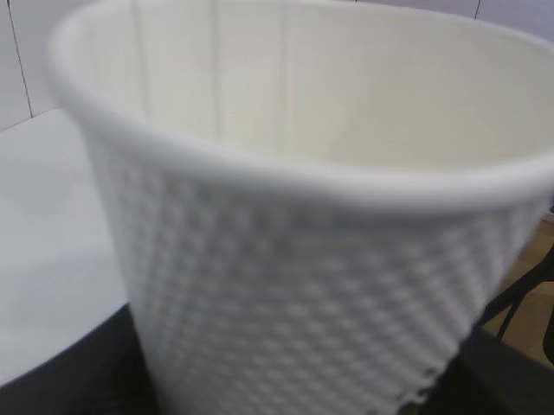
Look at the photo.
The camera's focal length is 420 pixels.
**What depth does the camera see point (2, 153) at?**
approximately 20.2in

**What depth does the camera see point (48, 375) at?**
approximately 2.6in

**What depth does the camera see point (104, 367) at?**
approximately 2.7in

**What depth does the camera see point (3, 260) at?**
approximately 14.0in

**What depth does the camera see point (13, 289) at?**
approximately 13.0in

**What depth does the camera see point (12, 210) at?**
approximately 16.4in

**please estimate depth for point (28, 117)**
approximately 21.6in

